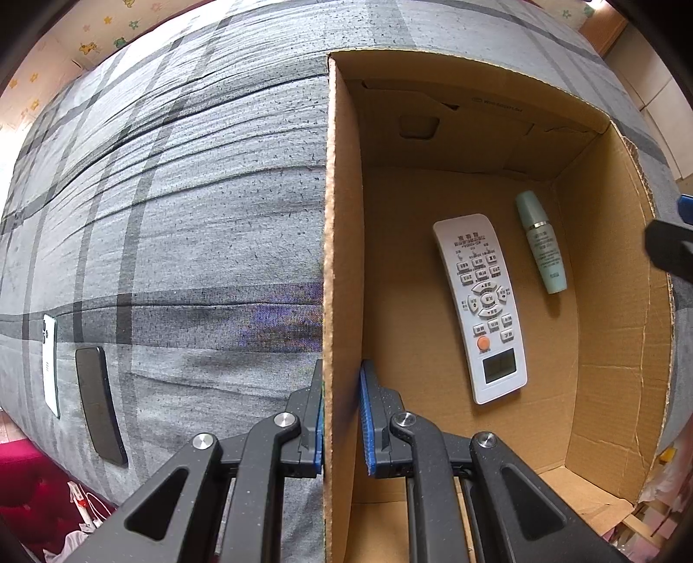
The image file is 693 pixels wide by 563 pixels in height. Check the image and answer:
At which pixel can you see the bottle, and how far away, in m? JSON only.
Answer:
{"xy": [541, 243], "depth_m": 0.168}

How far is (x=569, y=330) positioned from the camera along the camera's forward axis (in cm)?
17.3

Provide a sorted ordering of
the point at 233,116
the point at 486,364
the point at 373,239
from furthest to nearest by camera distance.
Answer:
the point at 233,116 → the point at 373,239 → the point at 486,364

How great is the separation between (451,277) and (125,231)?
1.118 feet

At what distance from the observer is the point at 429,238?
0.20 meters

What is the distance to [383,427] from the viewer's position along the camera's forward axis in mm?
77

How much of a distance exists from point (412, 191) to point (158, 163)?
298mm

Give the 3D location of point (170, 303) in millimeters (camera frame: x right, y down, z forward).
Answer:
(-160, 4, 211)

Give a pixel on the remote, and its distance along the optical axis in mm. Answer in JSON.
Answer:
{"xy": [480, 303], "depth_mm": 166}

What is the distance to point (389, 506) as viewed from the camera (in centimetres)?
16.4

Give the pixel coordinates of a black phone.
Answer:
[100, 403]

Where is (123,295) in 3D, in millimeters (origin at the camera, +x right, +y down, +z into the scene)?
(-238, -3, 216)

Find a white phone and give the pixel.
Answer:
(50, 364)

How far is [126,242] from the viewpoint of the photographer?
225 millimetres

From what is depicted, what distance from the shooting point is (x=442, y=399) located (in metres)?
0.18

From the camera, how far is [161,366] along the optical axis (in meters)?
0.20

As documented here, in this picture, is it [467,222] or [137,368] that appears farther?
[137,368]

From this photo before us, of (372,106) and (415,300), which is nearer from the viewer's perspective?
(372,106)

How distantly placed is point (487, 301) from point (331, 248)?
0.13 meters

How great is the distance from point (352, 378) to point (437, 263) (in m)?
0.12

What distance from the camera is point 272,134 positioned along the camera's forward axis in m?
0.23
